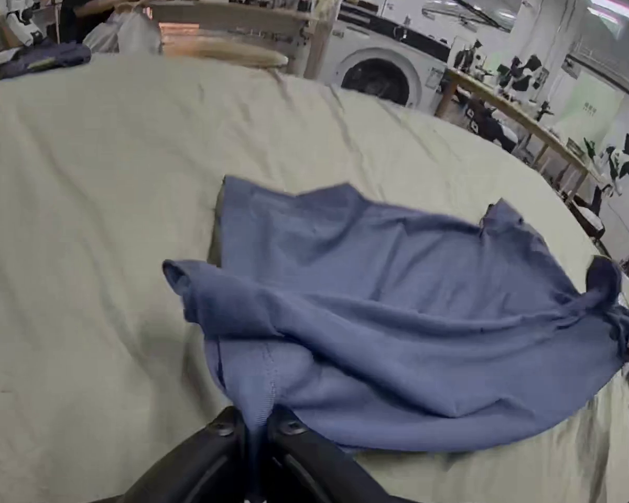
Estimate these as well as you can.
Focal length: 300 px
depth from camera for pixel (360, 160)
48.0 cm
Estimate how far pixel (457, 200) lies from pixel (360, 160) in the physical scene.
19.1 cm
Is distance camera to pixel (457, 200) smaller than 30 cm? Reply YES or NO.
NO
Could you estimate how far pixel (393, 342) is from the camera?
22.8 cm
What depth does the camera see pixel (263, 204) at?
29.8 cm
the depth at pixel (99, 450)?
12.5 cm
